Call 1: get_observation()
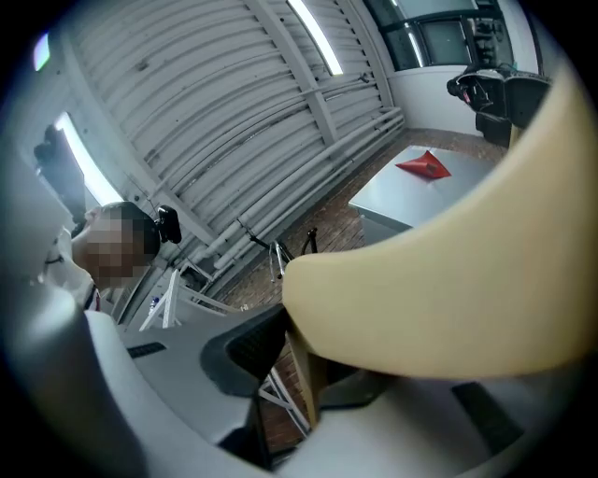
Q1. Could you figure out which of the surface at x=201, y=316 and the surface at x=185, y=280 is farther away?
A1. The surface at x=185, y=280

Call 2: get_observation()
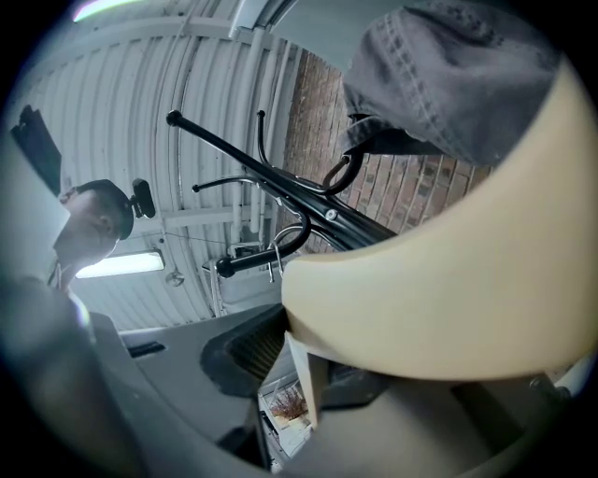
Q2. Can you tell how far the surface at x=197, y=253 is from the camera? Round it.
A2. ~1.6 m

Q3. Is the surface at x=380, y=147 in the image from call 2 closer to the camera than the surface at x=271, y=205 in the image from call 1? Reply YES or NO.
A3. YES

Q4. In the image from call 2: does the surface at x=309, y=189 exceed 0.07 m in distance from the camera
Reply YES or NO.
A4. YES

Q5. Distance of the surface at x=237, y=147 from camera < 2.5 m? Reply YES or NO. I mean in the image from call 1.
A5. YES

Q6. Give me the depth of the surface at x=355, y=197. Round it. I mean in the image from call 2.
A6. ~0.7 m

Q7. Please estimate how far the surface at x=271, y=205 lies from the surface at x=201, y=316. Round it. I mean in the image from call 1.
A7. ~1.2 m

